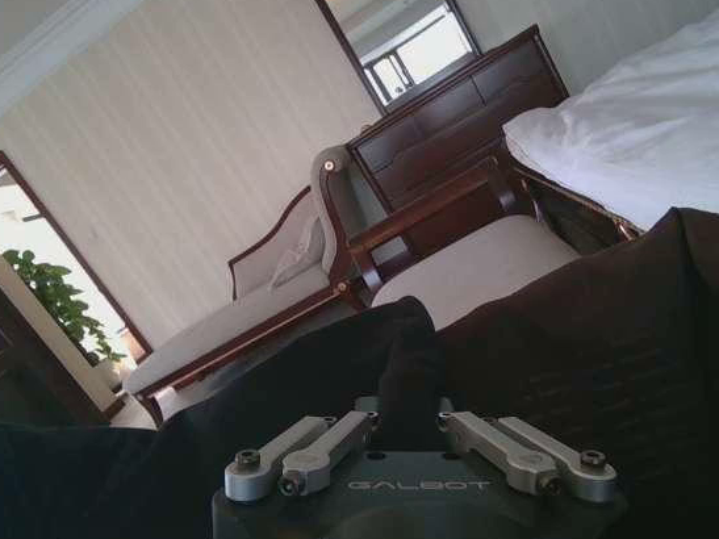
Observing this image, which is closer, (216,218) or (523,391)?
(523,391)

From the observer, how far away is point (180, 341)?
10.359 ft

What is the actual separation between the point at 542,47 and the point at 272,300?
192.7 centimetres

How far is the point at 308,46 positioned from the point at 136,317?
2203mm

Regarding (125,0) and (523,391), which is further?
(125,0)

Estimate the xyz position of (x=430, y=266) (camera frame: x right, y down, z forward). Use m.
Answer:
(0.184, -0.007, 1.332)

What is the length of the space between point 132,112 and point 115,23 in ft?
1.716

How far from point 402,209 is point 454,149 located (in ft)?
4.789

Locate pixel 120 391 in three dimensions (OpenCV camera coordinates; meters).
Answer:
(-2.092, 1.069, 4.523)

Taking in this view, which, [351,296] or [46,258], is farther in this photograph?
[46,258]

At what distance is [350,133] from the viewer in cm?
328.2

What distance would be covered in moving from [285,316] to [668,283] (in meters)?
2.703

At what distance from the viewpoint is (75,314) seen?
468.8cm

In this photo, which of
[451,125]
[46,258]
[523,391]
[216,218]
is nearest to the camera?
[523,391]

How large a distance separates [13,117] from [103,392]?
221.0 cm

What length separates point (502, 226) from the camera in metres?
1.292

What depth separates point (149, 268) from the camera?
3637 millimetres

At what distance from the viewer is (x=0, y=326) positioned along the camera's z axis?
3682 mm

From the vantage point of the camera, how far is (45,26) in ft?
10.367

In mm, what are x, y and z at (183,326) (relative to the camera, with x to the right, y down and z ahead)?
(-1261, 414, 3722)

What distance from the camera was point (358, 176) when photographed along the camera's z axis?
315.5 cm

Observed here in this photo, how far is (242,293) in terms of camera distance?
3.484 m

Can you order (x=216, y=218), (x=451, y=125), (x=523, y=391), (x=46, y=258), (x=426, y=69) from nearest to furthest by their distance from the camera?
(x=523, y=391) → (x=451, y=125) → (x=426, y=69) → (x=216, y=218) → (x=46, y=258)
